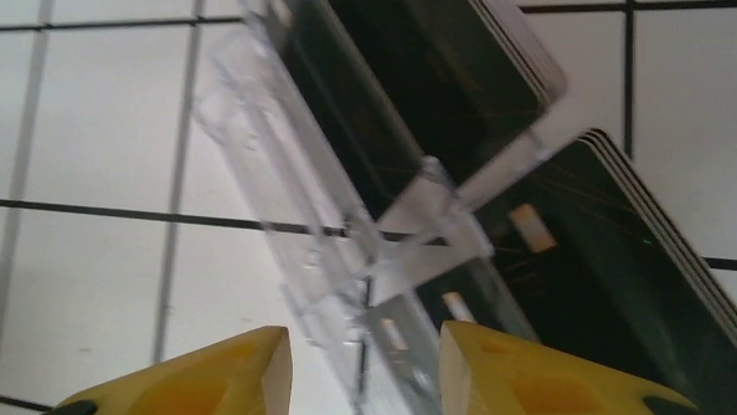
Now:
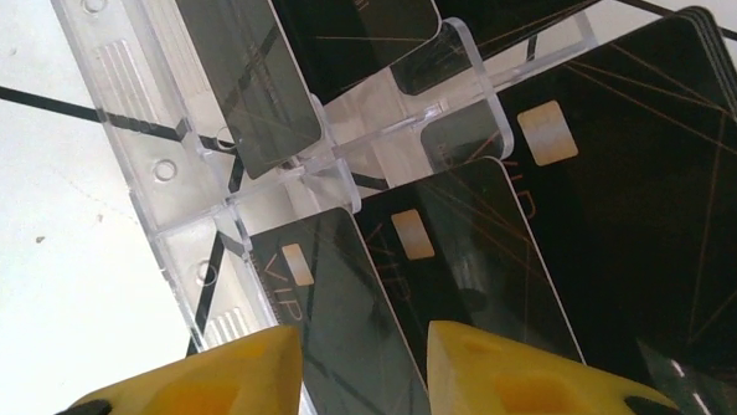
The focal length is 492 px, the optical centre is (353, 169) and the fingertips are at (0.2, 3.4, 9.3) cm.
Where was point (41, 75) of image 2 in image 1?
[227, 204]
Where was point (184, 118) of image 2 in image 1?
[315, 219]
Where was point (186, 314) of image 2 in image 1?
[339, 373]
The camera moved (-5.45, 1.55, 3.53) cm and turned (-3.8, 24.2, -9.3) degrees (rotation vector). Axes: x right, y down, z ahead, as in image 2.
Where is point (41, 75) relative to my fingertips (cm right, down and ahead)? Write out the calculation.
In image 1: (227, 204)
Lens distortion: small
Without the rotation = (227, 204) rotated by (3.8, -24.2, 9.3) degrees = (-40, 130)
Shift in x = -40 - 41 = -81 px
Pixels from centre = -40 - 353 = -393 px
Depth = (focal length * move right - pixels from centre * move ahead) / shift = (492 * (-5.45) - (-393) * 3.53) / (-81) = (-2681.4 - (-1387.29)) / (-81) = -1294.11 / (-81) = 16.0 cm
Right of the camera = (x - centre x) * depth / focal length = (41 - 353) * 16.0 / 492 = -10.1 cm
Down from the camera = (y - centre y) * depth / focal length = (75 - 169) * 16.0 / 492 = -3.1 cm
From the fingertips = (right, down, depth) - fingertips = (-10.1, -3.1, 16.0) - (0.2, 3.4, 9.3) = (-10.3, -6.5, 6.7) cm
Is that point where the fingertips would close? no
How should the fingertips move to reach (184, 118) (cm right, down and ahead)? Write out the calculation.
In image 1: (315, 219)
Lens distortion: small
Without the rotation = (315, 219) rotated by (3.8, -24.2, 9.3) degrees = (80, 164)
Shift in x = 80 - 184 = -104 px
Pixels from centre = 80 - 353 = -273 px
Depth = (focal length * move right - pixels from centre * move ahead) / shift = (492 * (-5.45) - (-273) * 3.53) / (-104) = (-2681.4 - (-963.69)) / (-104) = -1717.71 / (-104) = 16.5 cm
Right of the camera = (x - centre x) * depth / focal length = (184 - 353) * 16.5 / 492 = -5.7 cm
Down from the camera = (y - centre y) * depth / focal length = (118 - 169) * 16.5 / 492 = -1.7 cm
From the fingertips = (right, down, depth) - fingertips = (-5.7, -1.7, 16.5) - (0.2, 3.4, 9.3) = (-5.9, -5.1, 7.2) cm
Is that point where the fingertips would close? no
